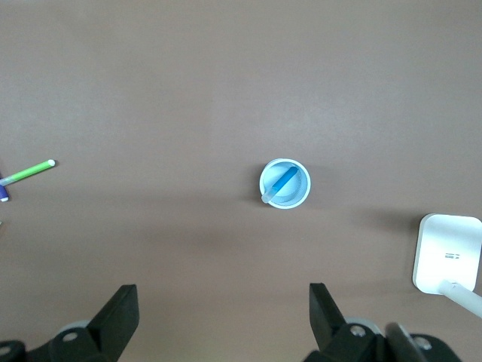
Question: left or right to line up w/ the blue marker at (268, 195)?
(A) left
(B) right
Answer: B

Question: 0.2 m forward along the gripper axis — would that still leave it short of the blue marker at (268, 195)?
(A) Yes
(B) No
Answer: A

